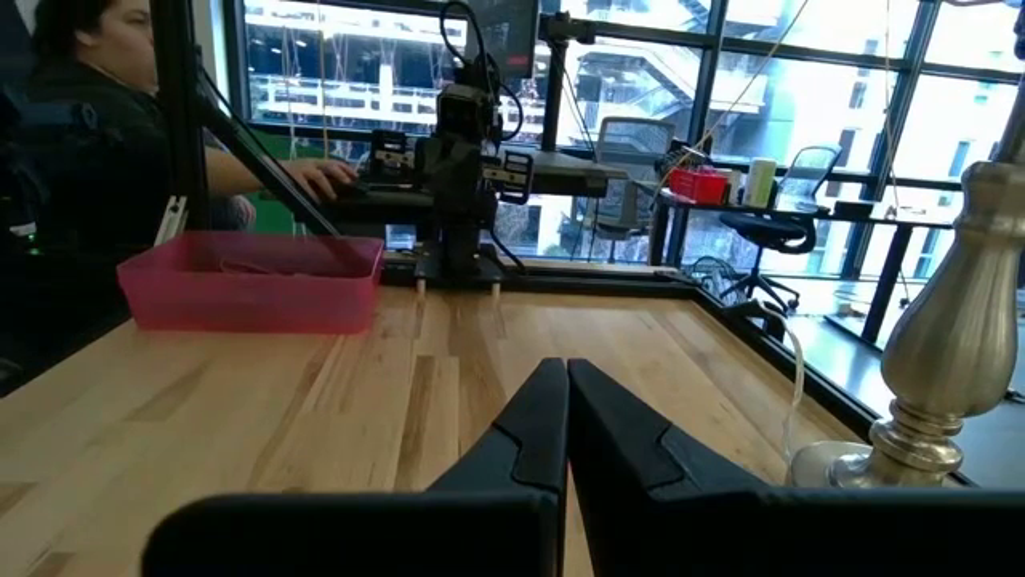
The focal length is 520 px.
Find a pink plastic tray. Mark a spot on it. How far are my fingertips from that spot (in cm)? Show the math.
Where the fingertips would meet: at (573, 377), depth ≈ 10.9 cm
Pink plastic tray: at (221, 281), depth ≈ 53.3 cm
Ahead = object depth − fingertip depth = 53.3 − 10.9 = 42.4 cm
Right of the fingertips ≈ -32.1 cm
Down from the fingertips ≈ -2.6 cm
Distance = √(ahead² + right² + down²) = √(42.4² + (-32.1)² + (-2.6)²) = 53.2 cm
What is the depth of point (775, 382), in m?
0.56
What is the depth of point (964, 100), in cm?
362.6
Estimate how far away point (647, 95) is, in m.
3.51
